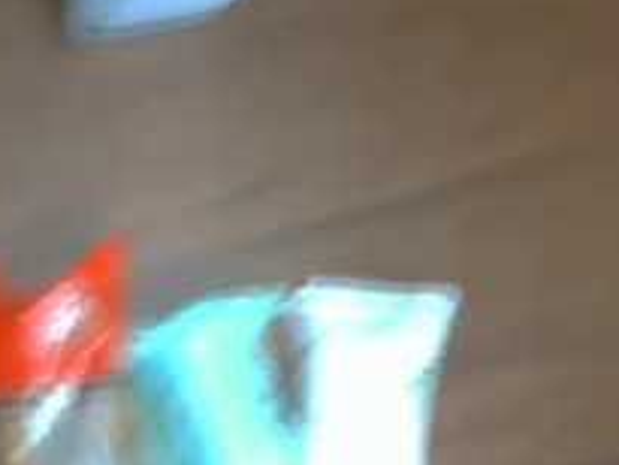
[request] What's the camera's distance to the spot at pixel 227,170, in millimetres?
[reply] Its depth is about 510 mm.
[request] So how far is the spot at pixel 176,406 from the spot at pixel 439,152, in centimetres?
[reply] Around 21.2 cm, point to point.
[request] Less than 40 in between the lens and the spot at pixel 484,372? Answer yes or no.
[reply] Yes.
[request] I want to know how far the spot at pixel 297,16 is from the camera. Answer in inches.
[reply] 21.7 in or so.
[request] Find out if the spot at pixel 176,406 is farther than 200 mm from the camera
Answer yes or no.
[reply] Yes.
